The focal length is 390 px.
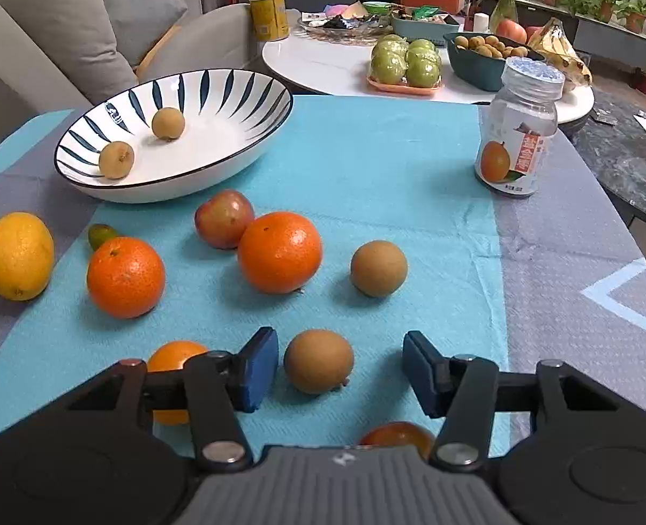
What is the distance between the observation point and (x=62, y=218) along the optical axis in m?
0.238

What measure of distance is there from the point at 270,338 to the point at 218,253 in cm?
9.6

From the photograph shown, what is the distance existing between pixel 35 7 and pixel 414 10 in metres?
0.893

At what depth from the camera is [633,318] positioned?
0.558 feet

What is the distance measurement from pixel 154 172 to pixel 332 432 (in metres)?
0.214

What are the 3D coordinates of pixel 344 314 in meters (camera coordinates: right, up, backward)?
(0.010, -0.024, -0.185)

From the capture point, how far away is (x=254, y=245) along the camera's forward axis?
0.584ft

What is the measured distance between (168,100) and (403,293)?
274mm

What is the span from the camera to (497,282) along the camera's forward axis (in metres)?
0.195

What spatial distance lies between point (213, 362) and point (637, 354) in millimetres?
201

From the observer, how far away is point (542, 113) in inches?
7.98

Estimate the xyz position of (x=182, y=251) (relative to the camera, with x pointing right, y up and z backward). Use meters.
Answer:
(-0.079, 0.006, -0.215)

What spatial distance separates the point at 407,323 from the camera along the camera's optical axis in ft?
0.592

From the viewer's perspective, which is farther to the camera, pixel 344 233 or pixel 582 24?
pixel 582 24

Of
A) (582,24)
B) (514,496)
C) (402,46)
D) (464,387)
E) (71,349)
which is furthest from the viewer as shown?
(582,24)

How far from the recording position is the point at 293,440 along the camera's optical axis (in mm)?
143

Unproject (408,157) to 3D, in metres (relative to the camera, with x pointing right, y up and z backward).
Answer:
(0.062, 0.076, -0.277)

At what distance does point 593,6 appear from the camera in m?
1.668

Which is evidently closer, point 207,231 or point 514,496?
point 514,496

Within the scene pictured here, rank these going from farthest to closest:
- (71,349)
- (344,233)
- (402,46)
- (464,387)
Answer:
(402,46)
(344,233)
(71,349)
(464,387)

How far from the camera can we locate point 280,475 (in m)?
0.052

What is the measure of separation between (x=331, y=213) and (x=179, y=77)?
214 millimetres

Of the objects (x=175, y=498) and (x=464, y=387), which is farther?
(x=464, y=387)
